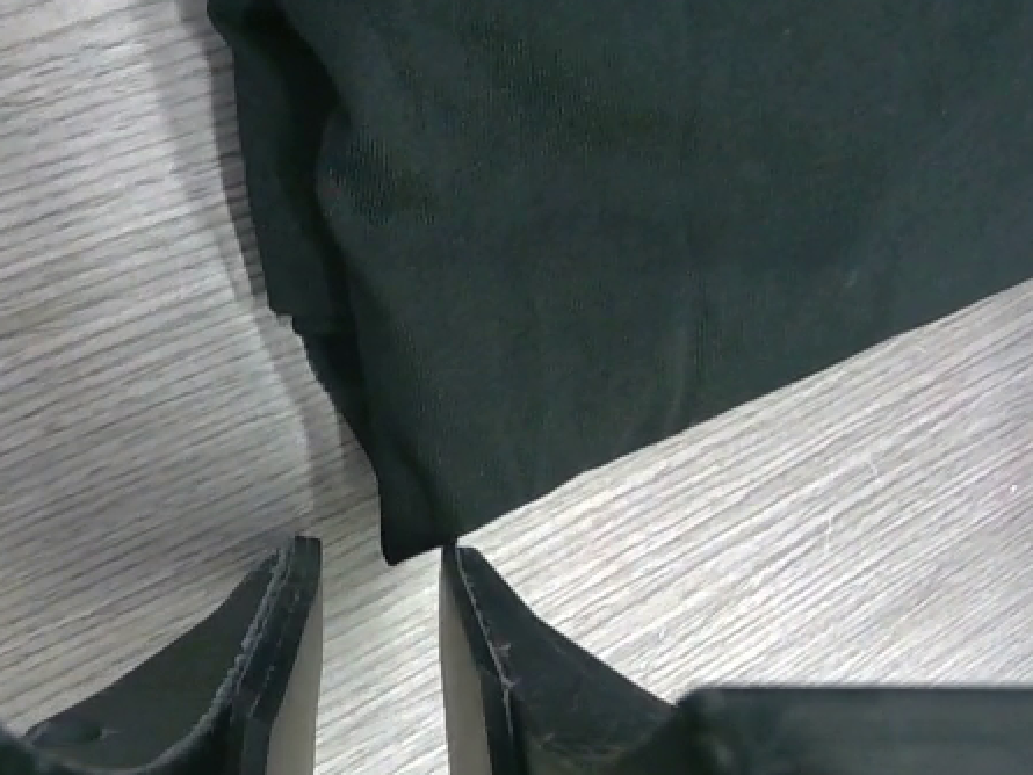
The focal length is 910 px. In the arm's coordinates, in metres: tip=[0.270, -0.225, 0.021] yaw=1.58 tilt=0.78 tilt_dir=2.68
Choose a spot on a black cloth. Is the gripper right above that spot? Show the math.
Black cloth: pixel (611, 158)
Where the gripper would land: (355, 547)
Error right in the picture ≈ 0.043 m
Error up in the picture ≈ 0.066 m
Picture right, in the arm's axes = (cos(yaw), sin(yaw)) = (cos(1.58), sin(1.58)) = (-0.009, 1.000)
Picture up, in the arm's axes = (-sin(yaw), cos(yaw)) = (-1.000, -0.009)
Move = error right * picture right + error up * picture up = 0.043 * (-0.009, 1.000) + 0.066 * (-1.000, -0.009) = (-0.066, 0.042) m
Target = tip + move = (0.270, -0.225) + (-0.066, 0.042) = (0.204, -0.183) m
Distance to move = sqrt((-0.066)^2 + 0.042^2) = 0.078 m
Lined up (within 0.02 m)? 0.078 >= 0.02, so no
